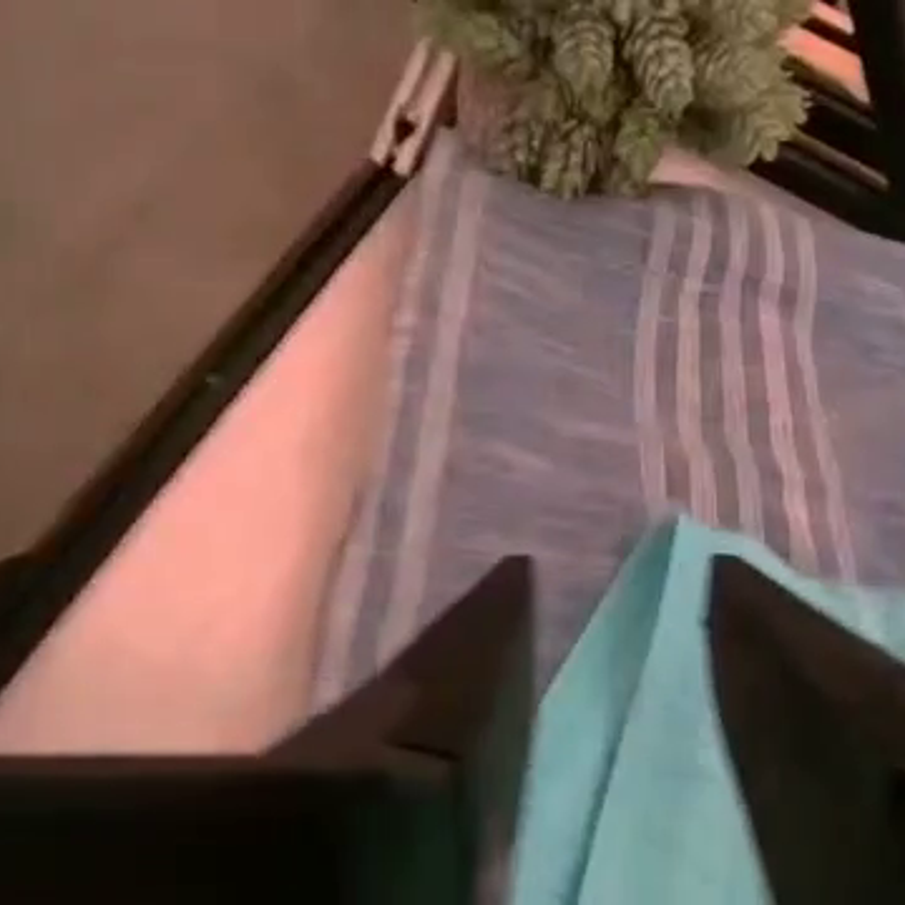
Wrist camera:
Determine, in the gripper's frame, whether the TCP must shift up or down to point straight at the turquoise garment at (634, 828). To aim directly at the turquoise garment at (634, 828), the end effector must shift, in its own frame, down.
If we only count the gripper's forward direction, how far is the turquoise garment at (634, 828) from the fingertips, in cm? 5.1 cm more.
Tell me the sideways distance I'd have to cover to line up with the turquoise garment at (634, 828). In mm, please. 10 mm to the right to line up with the turquoise garment at (634, 828).
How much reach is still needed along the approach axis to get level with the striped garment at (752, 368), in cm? 18.5 cm along the approach axis.
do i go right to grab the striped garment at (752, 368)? Yep
